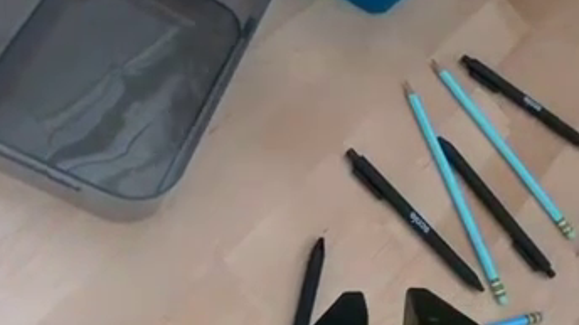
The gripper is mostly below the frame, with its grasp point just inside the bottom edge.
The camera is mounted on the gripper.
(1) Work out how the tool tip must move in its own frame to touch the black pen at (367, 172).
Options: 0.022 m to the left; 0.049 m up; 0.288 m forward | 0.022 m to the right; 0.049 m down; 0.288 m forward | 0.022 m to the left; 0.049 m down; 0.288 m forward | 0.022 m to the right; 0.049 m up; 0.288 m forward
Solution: 0.022 m to the right; 0.049 m down; 0.288 m forward
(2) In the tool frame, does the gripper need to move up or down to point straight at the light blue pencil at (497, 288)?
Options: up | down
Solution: down
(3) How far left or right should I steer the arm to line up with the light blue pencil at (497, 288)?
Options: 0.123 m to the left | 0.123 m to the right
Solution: 0.123 m to the right
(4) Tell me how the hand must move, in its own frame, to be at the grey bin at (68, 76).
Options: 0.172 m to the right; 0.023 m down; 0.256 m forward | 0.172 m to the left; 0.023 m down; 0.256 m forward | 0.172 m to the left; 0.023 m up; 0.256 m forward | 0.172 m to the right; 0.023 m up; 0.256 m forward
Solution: 0.172 m to the left; 0.023 m up; 0.256 m forward
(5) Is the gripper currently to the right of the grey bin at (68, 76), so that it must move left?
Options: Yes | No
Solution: Yes
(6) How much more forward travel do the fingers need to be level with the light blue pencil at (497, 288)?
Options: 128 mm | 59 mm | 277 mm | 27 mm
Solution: 277 mm
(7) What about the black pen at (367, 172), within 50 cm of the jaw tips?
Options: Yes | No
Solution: Yes
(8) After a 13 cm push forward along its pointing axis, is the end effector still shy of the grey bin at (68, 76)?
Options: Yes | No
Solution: Yes
